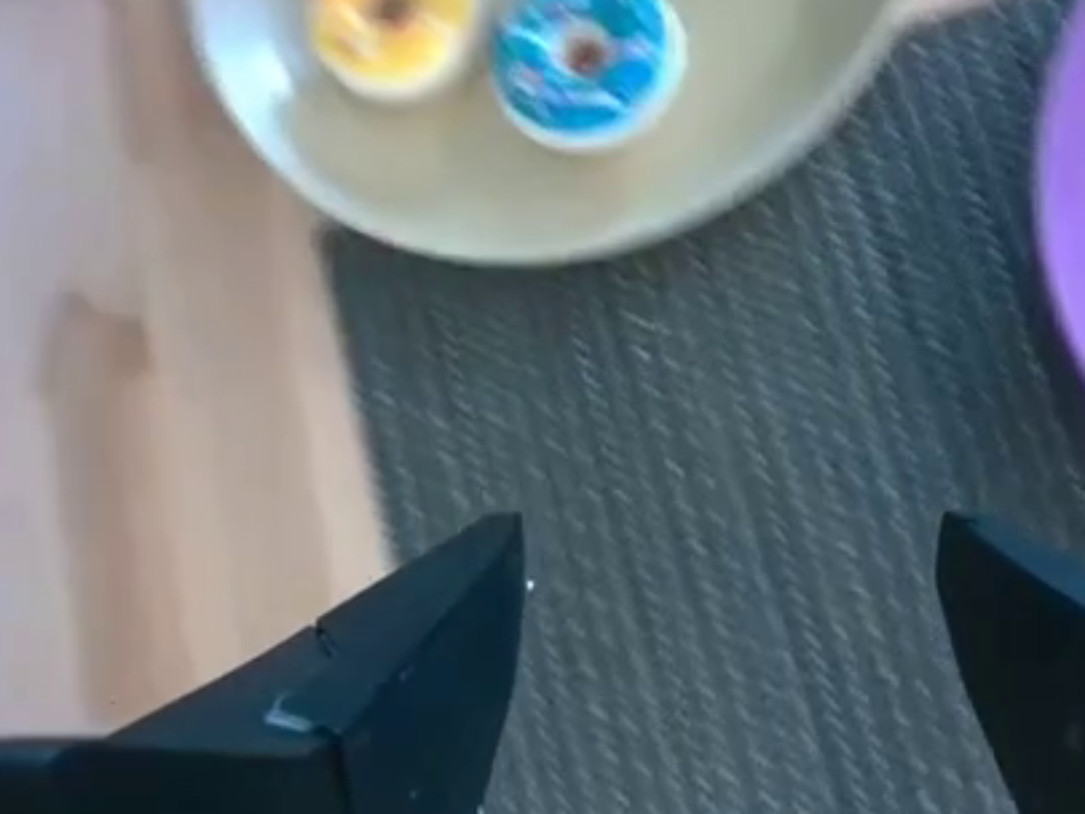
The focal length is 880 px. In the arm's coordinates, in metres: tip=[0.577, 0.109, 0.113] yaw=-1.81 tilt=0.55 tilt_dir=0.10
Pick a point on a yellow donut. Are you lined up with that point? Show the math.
Yellow donut: at (392, 6)
Going straight down, the gripper lands at: (801, 559)
Offset right in the image ≈ -0.102 m
Offset up in the image ≈ 0.145 m
Image right, in the arm's axes = (cos(yaw), sin(yaw)) = (cos(-1.81), sin(-1.81)) = (-0.237, -0.972)
Image up, in the arm's axes = (-sin(yaw), cos(yaw)) = (0.972, -0.237)
Move = offset right * image right + offset up * image up = -0.102 * (-0.237, -0.972) + 0.145 * (0.972, -0.237) = (0.165, 0.065) m
Target = tip + move = (0.577, 0.109) + (0.165, 0.065) = (0.742, 0.174) m
Distance to move = sqrt(0.165^2 + 0.065^2) = 0.177 m
Lined up (within 0.02 m)? 0.177 >= 0.02, so no
